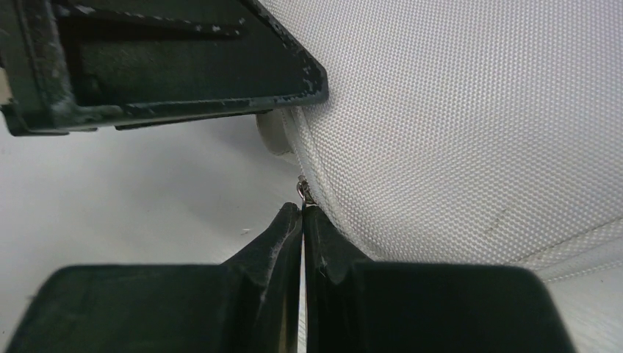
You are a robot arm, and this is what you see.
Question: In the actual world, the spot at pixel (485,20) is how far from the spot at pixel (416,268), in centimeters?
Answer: I get 13.2 centimeters.

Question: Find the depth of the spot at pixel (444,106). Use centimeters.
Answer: I'd estimate 12.1 centimeters.

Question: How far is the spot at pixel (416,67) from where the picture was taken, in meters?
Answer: 0.129 meters from the camera.

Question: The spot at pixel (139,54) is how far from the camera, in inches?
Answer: It's 3.4 inches away.

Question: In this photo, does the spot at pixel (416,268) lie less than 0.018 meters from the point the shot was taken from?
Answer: nope

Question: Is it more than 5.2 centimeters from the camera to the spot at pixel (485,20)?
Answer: yep

